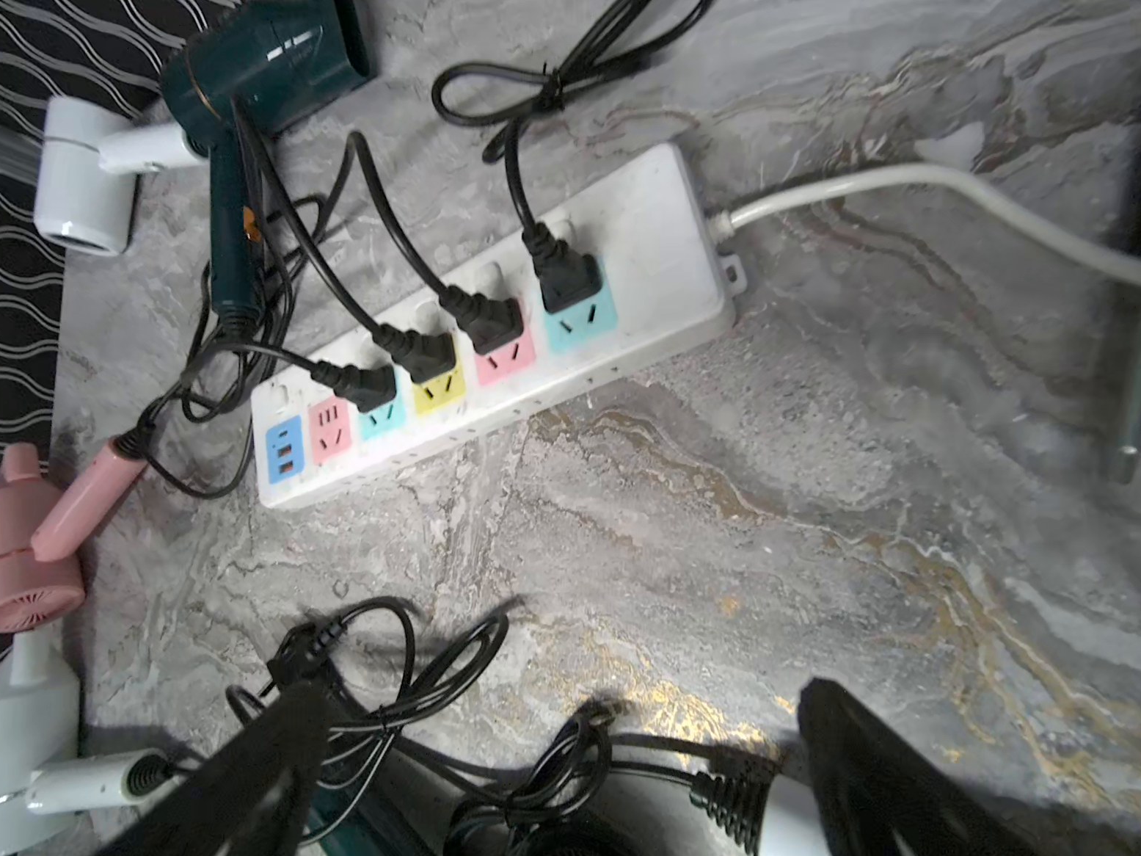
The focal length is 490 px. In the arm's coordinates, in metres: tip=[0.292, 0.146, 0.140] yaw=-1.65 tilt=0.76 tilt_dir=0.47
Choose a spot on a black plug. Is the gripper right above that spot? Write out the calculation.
Black plug: at (568, 270)
Spot straight below the gripper: (717, 609)
Gap right in the image ≈ -0.045 m
Gap up in the image ≈ 0.130 m
Image right, in the arm's axes = (cos(yaw), sin(yaw)) = (cos(-1.65), sin(-1.65)) = (-0.079, -0.997)
Image up, in the arm's axes = (-sin(yaw), cos(yaw)) = (0.997, -0.079)
Move = gap right · image right + gap up · image up = -0.045 · (-0.079, -0.997) + 0.130 · (0.997, -0.079) = (0.133, 0.035) m
Goal = tip + move = (0.292, 0.146) + (0.133, 0.035) = (0.425, 0.181) m
Distance to move = √(0.133² + 0.035²) = 0.138 m
Lined up (within 0.02 m)? 0.138 ≥ 0.02, so no
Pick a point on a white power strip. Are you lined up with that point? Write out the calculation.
White power strip: at (660, 307)
Spot straight below the gripper: (717, 609)
Gap right in the image ≈ -0.012 m
Gap up in the image ≈ 0.116 m
Image right, in the arm's axes = (cos(yaw), sin(yaw)) = (cos(-1.65), sin(-1.65)) = (-0.079, -0.997)
Image up, in the arm's axes = (-sin(yaw), cos(yaw)) = (0.997, -0.079)
Move = gap right · image right + gap up · image up = -0.012 · (-0.079, -0.997) + 0.116 · (0.997, -0.079) = (0.117, 0.003) m
Goal = tip + move = (0.292, 0.146) + (0.117, 0.003) = (0.409, 0.149) m
Distance to move = √(0.117² + 0.003²) = 0.117 m
Lined up (within 0.02 m)? 0.117 ≥ 0.02, so no
